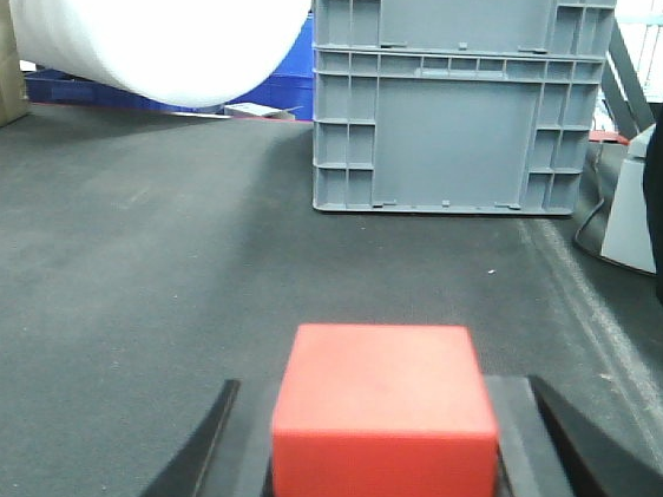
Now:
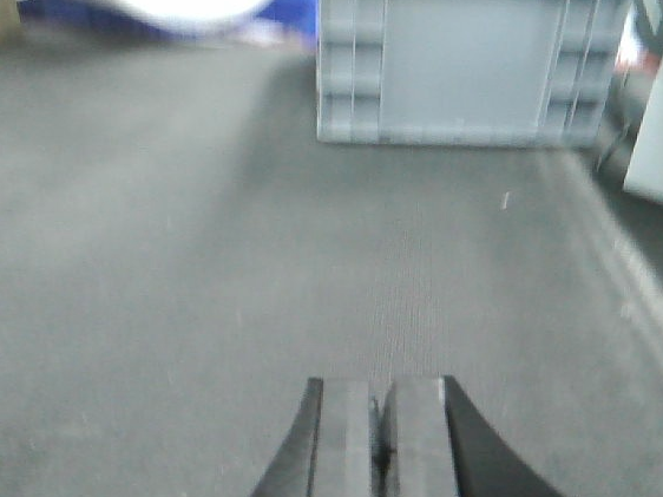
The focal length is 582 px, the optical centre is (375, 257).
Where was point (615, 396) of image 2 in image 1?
hidden
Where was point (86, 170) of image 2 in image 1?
[96, 244]
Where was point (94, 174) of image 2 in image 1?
[104, 247]
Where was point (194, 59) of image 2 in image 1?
[194, 133]
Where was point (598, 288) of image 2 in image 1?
[580, 355]
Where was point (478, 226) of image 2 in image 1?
[467, 294]
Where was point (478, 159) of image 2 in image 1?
[465, 230]
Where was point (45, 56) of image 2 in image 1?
[51, 130]
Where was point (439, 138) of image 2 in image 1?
[428, 209]
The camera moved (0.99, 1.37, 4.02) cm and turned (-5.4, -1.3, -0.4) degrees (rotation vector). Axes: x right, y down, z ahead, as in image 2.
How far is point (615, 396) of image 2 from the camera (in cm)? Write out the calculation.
Same point in image 1: hidden, so can't triangulate
Depth by eye ≈ 40.1 cm
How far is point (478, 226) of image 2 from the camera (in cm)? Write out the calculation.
Same point in image 1: (467, 294)
Lens distortion: small
With the camera's turn undone = (467, 294) rotated by (5.4, 1.3, 0.4) degrees = (480, 240)
Shift in y = 240 − 226 = 14 px
Pixels from centre = 240 − 257 = -17 px
Depth = (focal length × move down − pixels from centre × move ahead) ÷ shift = (582 × 1.37 − (-17) × 4.02) ÷ 14 = (797.34 − (-68.34)) ÷ 14 = 865.68 ÷ 14 = 61.8 cm
